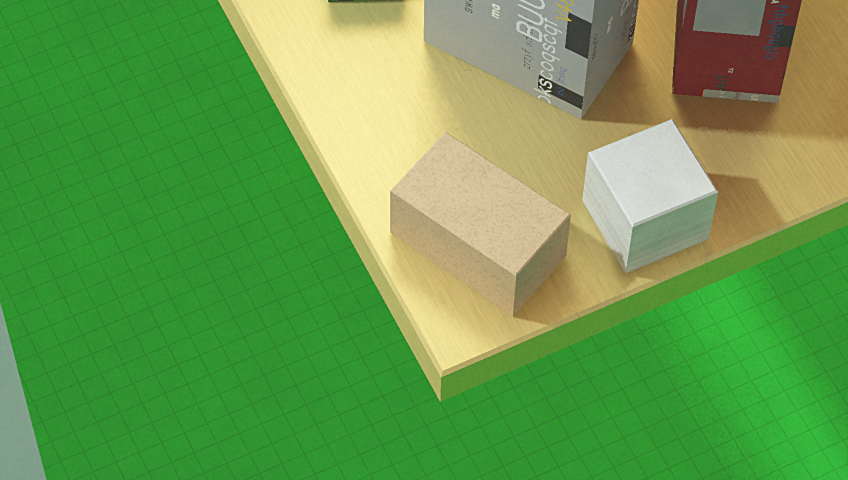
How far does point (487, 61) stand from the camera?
1.360 meters

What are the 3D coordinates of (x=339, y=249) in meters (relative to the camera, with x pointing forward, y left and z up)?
(2.255, 0.073, -0.008)

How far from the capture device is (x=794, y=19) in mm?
1297

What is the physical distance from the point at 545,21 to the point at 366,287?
95.2 cm

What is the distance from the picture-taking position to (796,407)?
2.182m

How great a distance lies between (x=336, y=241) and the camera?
2.259 meters

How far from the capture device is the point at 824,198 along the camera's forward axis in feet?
4.370

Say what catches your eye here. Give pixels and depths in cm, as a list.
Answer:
- box [479,223]: 127.4 cm

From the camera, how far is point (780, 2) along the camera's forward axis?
50.64 inches

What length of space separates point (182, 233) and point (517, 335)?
1.005 metres

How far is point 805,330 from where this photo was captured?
2.219 m

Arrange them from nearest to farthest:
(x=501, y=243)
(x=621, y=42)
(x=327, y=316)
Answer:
(x=501, y=243) < (x=621, y=42) < (x=327, y=316)

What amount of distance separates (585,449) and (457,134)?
85.0 cm

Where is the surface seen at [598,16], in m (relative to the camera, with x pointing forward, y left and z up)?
(1.286, -0.085, 0.109)

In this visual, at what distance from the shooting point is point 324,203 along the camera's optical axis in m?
2.278

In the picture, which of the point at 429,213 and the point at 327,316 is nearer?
the point at 429,213

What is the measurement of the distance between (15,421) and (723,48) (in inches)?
16.88
